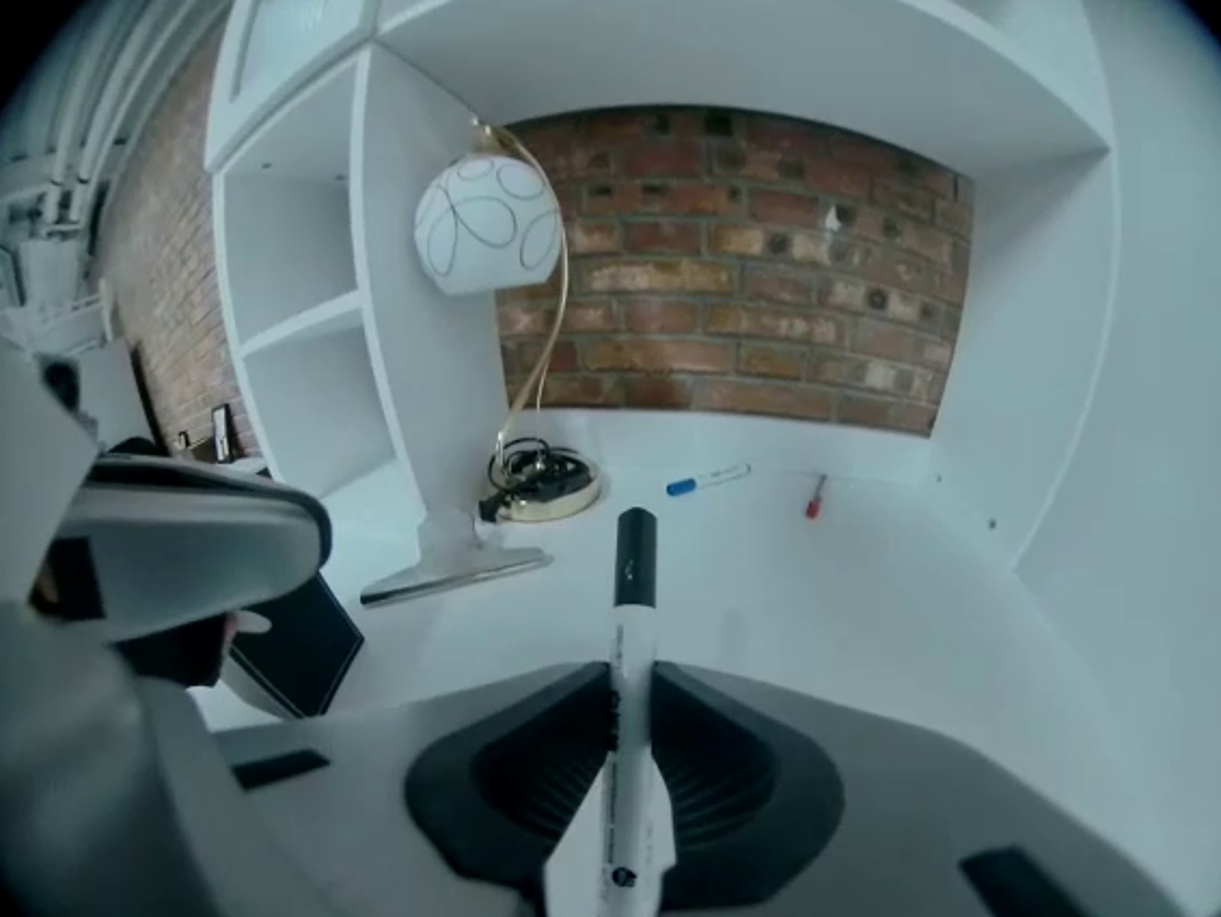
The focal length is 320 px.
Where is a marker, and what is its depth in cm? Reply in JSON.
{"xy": [738, 469], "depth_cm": 47.1}
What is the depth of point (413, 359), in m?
0.263
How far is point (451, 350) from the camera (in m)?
0.320
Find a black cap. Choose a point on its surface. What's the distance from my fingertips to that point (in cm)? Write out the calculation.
Where the fingertips would meet: pixel (617, 659), depth ≈ 10.7 cm
Black cap: pixel (637, 523), depth ≈ 13.1 cm
Forward = object depth − fingertip depth = 13.1 − 10.7 = 2.4 cm
Right of the fingertips ≈ 0.7 cm
Down from the fingertips ≈ -4.6 cm
Total distance = √(forward² + right² + down²) = √(2.4² + 0.7² + (-4.6)²) = 5.2 cm
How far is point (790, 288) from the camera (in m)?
0.410
